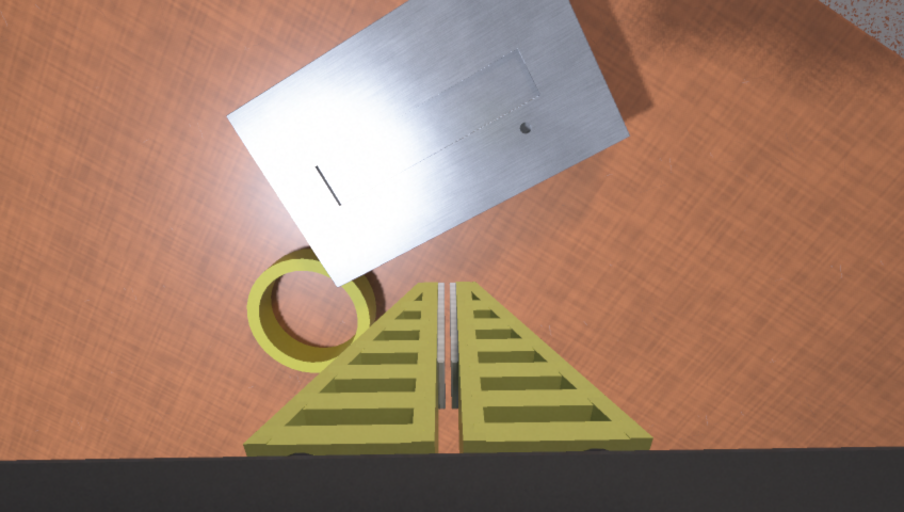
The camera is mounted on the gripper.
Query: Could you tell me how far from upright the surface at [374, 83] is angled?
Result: 90 deg
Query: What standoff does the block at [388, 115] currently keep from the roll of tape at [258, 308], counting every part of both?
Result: 0.4 cm
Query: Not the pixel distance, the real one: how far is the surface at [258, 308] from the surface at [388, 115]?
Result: 18.5 cm
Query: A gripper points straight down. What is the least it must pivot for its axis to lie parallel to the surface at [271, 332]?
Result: 1 deg
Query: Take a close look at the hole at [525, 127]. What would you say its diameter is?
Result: 0.7 cm
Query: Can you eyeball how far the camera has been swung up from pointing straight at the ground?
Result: 19 deg
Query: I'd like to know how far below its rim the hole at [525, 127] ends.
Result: 0.9 cm
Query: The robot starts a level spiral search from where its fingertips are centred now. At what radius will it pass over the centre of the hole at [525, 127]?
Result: 3.1 cm
